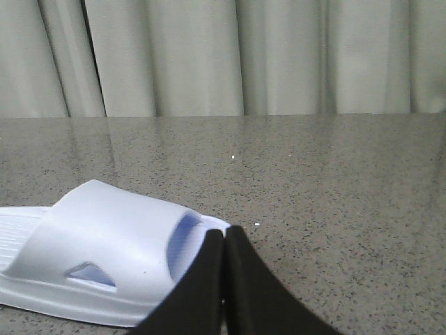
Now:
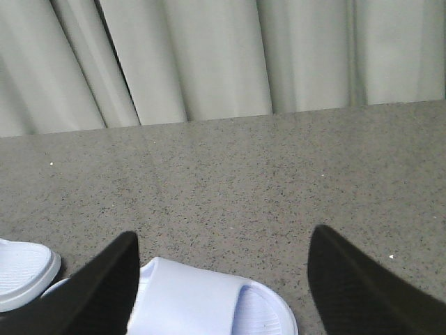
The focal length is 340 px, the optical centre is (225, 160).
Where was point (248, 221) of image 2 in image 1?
[206, 184]
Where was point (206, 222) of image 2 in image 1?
[160, 184]
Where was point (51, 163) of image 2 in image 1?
[0, 137]
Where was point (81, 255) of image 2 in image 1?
[8, 204]
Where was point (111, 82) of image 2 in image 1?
[81, 67]
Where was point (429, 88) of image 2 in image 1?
[395, 101]
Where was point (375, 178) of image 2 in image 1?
[342, 158]
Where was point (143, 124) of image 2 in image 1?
[109, 116]
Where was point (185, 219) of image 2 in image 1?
[137, 181]
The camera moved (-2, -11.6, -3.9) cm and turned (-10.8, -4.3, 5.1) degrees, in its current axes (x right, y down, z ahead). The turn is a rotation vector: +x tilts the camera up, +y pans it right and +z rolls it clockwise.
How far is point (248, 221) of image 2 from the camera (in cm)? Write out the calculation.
Match in image 1: (206, 184)
Lens distortion: small
With the camera's turn undone = (206, 184) rotated by (10.8, 4.3, -5.1) degrees = (231, 120)
Parallax in y = 120 - 221 = -101 px
Pixels from centre = 120 - 160 = -40 px
Depth = (focal length · move down - pixels from centre · move ahead) / parallax = (340 · (-11.6) - (-40) · (-3.9)) / (-101) = (-3944 - 156) / (-101) = -4100 / (-101) = 40.6 cm
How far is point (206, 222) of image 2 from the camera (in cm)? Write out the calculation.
Match in image 1: (160, 184)
Lens distortion: small
With the camera's turn undone = (160, 184) rotated by (10.8, 4.3, -5.1) degrees = (186, 124)
Parallax in y = 124 - 222 = -98 px
Pixels from centre = 124 - 160 = -36 px
Depth = (focal length · move down - pixels from centre · move ahead) / parallax = (340 · (-11.6) - (-36) · (-3.9)) / (-98) = (-3944 - 140.4) / (-98) = -4084.4 / (-98) = 41.7 cm
